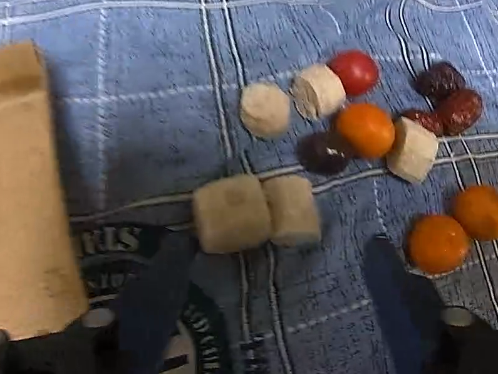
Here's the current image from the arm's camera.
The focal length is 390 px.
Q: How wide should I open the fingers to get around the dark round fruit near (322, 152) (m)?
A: 0.03 metres
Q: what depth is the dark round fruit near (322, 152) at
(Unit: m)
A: 0.20 metres
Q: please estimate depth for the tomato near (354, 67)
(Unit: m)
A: 0.23 metres
